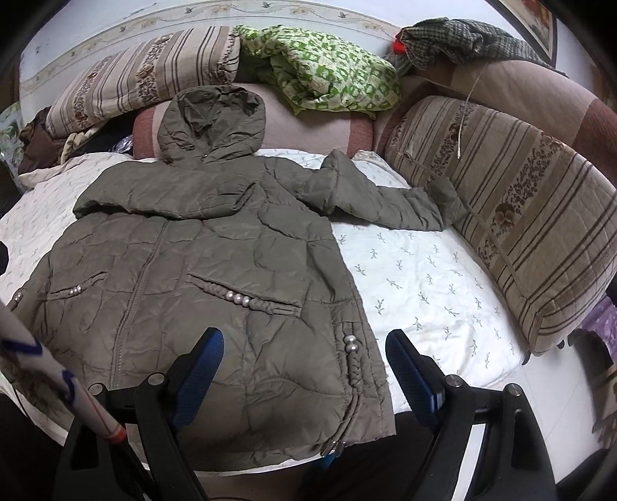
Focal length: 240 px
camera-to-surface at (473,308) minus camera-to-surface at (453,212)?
-4.7 inches
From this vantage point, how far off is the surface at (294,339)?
8.5 inches
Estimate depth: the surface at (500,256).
13.5 inches
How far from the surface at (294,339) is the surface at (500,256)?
16.2 inches
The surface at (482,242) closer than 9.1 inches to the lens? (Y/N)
N
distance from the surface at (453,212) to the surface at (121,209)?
25.9 inches
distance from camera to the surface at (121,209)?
12.6 inches
